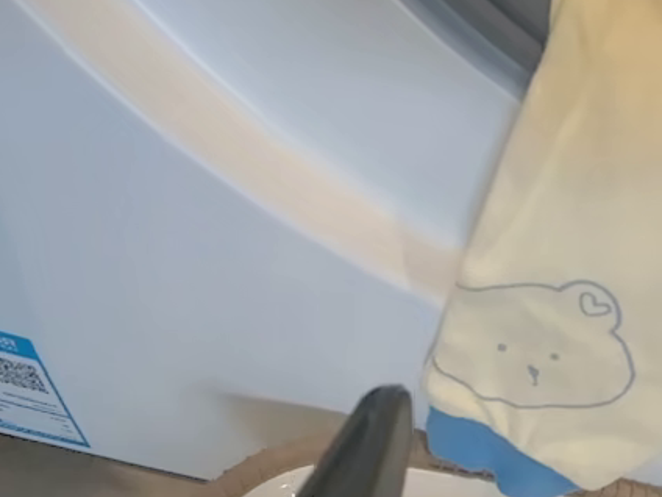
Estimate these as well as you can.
Prompt: what is distance of the garment at pixel x=555, y=396 to the camera
Report lengths in cm.
Response: 24.0

Prompt: what is distance of pixel x=642, y=424 to the camera
Report lengths in cm.
Response: 23.3

Prompt: what is distance of pixel x=275, y=385 to the camera
Report lengths in cm.
Response: 32.4

Prompt: what is distance of pixel x=573, y=236 to the camera
Report lengths in cm.
Response: 19.8

Prompt: what is distance of pixel x=540, y=150 to the camera
Report lengths in cm.
Response: 18.9

Prompt: what is distance of pixel x=141, y=178 to the camera
Report lengths in cm.
Response: 24.7

Prompt: If I'm looking through this camera, how far away is pixel x=339, y=30? Report lengths in cm.
Response: 20.6

Prompt: Estimate, in the real 3D scene, the distance from pixel x=141, y=178 to the garment at pixel x=555, y=396. Report lengths in cm.
Response: 14.1

